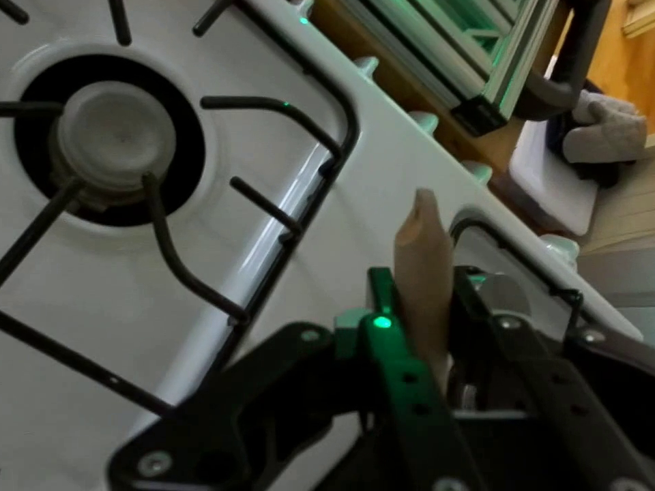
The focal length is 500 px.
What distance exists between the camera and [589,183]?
173.8 centimetres

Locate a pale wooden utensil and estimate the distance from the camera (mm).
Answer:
(425, 255), 145 mm

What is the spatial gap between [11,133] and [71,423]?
0.502ft

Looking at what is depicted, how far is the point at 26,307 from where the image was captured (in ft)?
0.832

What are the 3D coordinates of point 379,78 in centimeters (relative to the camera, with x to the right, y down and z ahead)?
(4.5, -14.7, 44.3)

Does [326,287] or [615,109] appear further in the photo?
[615,109]

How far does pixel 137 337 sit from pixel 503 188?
1541 millimetres

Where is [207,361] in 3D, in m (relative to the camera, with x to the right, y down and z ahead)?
(-0.067, 0.065, 0.280)

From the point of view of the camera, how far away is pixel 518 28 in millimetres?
462

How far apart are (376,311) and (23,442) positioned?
0.690 ft

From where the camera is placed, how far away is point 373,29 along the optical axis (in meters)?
0.414

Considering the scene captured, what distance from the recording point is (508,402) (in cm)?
10.7

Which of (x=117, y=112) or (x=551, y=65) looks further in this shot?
(x=551, y=65)

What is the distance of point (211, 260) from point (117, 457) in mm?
222

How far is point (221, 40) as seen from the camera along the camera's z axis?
31.6 centimetres

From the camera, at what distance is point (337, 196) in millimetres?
326

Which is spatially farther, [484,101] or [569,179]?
[569,179]

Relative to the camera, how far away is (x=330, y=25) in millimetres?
418
